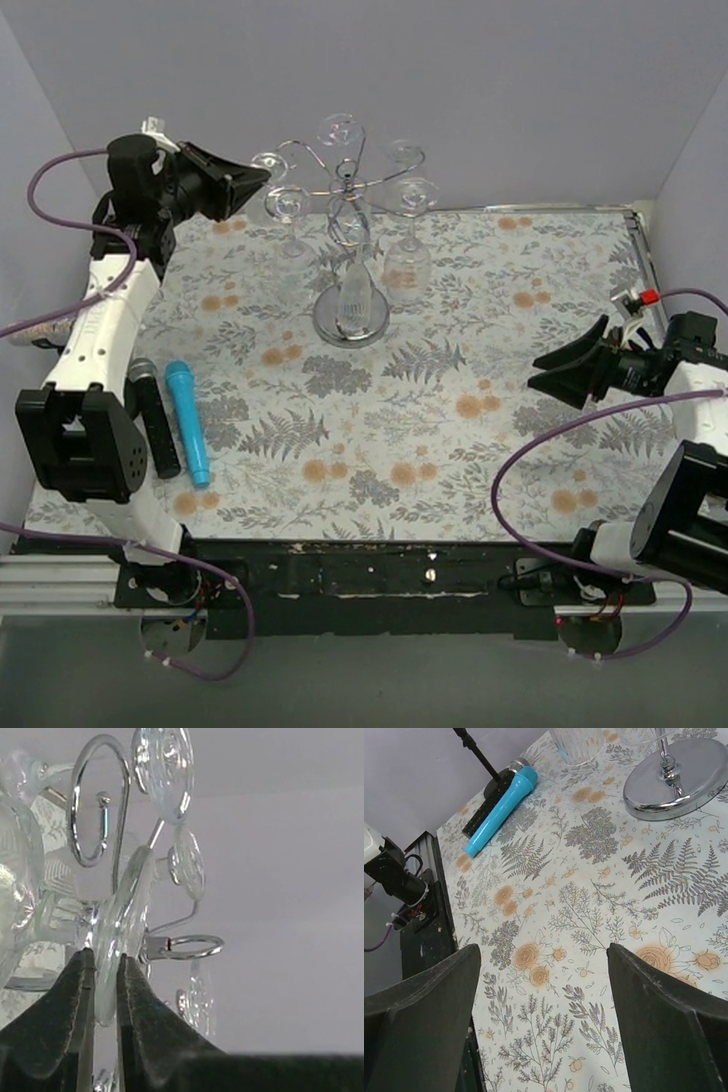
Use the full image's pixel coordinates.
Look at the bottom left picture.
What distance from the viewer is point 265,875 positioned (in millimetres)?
879

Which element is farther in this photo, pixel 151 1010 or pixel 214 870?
pixel 214 870

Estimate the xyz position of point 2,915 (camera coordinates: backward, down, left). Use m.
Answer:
(-0.131, 0.002, 0.050)

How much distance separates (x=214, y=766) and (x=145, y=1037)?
0.76 metres

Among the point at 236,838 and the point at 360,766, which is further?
the point at 236,838

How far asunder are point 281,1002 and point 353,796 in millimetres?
367

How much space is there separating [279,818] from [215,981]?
308 millimetres

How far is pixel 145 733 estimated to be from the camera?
0.770 feet

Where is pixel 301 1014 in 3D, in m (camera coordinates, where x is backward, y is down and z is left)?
(-0.822, 0.168, -0.189)

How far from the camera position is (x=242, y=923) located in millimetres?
873

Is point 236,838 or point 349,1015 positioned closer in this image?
point 349,1015

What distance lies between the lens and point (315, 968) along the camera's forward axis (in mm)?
827

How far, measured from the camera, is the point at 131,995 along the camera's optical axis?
0.336 ft

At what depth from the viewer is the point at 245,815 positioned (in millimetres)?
910

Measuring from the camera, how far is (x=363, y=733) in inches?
27.14

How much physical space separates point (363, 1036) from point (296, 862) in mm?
297

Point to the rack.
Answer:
(96, 800)

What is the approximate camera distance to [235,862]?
898 mm
